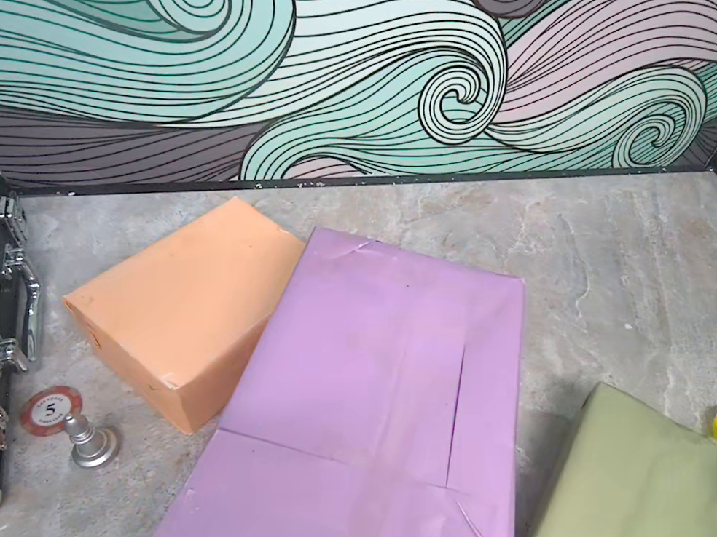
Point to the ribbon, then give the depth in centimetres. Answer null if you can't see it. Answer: null
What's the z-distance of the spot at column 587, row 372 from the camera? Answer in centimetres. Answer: around 45.9 cm
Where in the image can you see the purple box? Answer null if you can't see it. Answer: column 366, row 405
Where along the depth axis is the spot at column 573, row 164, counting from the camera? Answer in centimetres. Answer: around 72.5 cm
